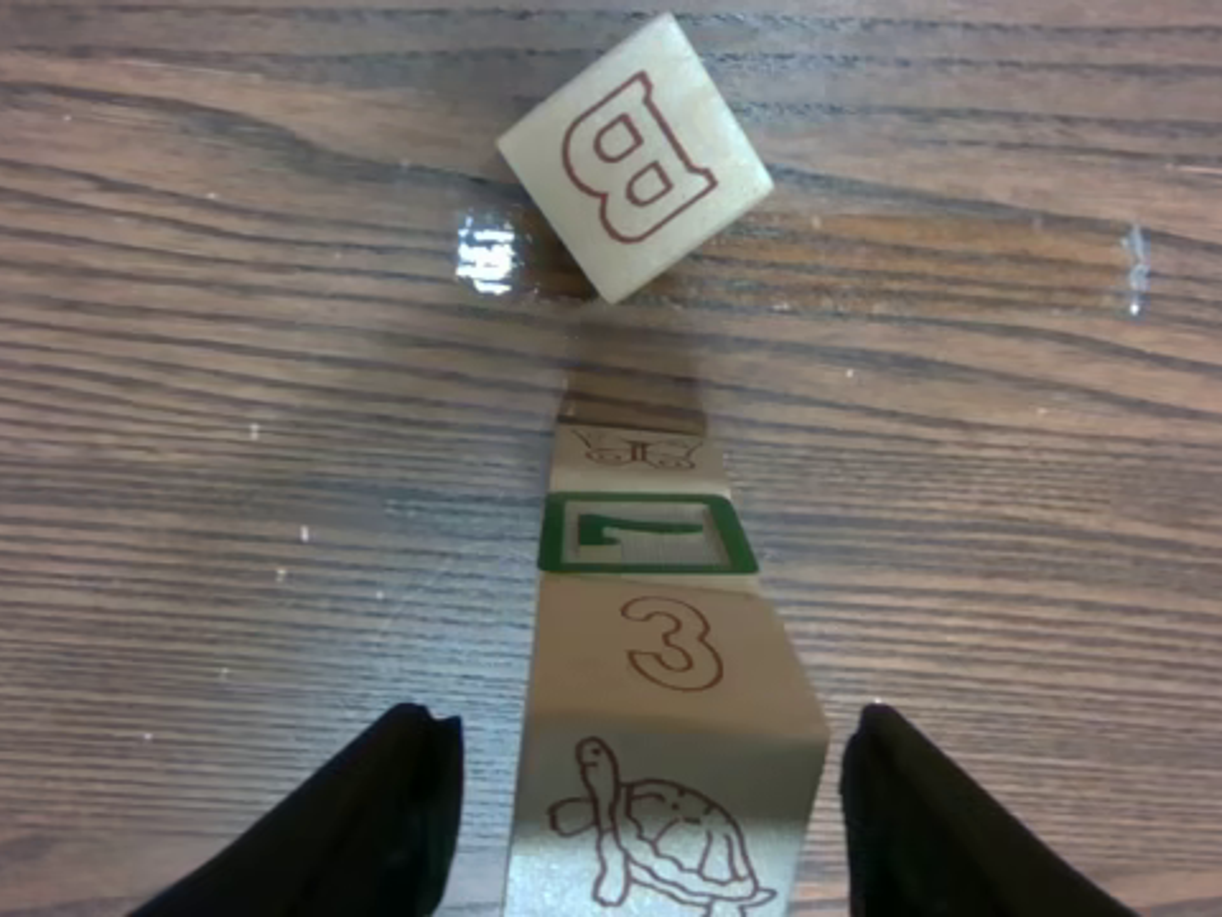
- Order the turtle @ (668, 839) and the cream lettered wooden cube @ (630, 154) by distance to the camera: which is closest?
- the turtle
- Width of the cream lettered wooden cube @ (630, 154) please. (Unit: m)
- approx. 0.030 metres
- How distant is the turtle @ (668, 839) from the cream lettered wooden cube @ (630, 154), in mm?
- approx. 89 millimetres
